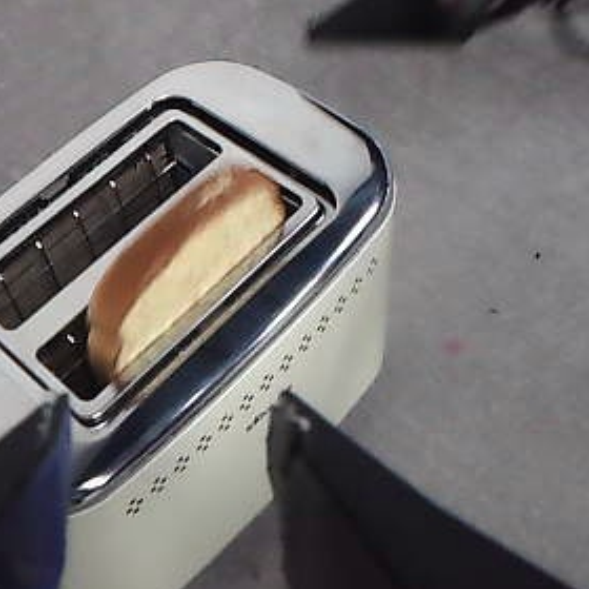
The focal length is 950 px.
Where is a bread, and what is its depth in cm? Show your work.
Position in the image: (232, 211)
Edge pixels: (88, 346), (268, 179)
Size in the image = sqrt((268 - 88)^2 + (346 - 179)^2) = 246 px
True size: about 11.1 cm
Distance = focal length * true size / size in the image = 950 * 11.1 / 246 = 42.9 cm
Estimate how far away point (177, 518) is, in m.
0.444
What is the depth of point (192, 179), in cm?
47.0
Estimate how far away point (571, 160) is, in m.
0.669
